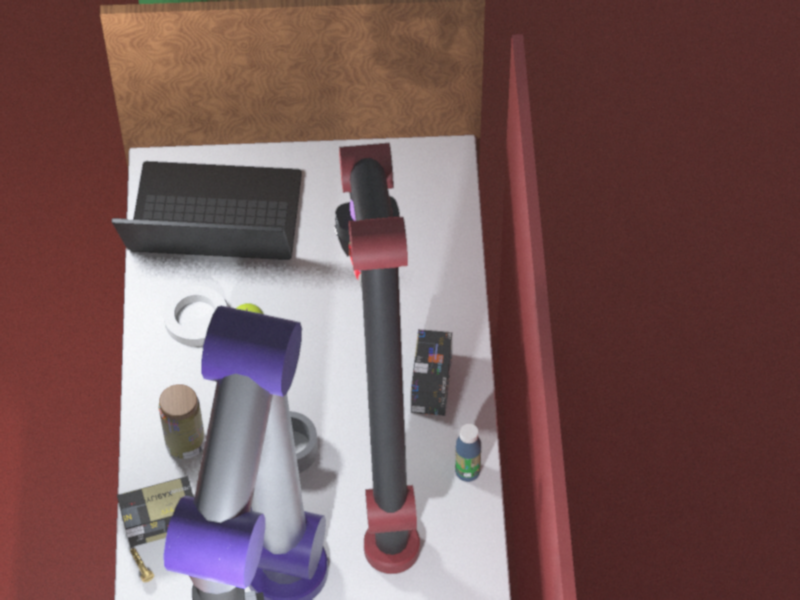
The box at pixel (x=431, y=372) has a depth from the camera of 3.89 metres.
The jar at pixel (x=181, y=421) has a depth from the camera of 3.78 metres.
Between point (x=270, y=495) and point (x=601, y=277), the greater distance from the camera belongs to point (x=601, y=277).
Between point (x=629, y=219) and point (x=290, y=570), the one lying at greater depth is point (x=629, y=219).
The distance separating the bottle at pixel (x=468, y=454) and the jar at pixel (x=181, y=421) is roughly 0.48 metres.
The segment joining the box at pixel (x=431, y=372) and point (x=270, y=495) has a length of 0.55 metres.
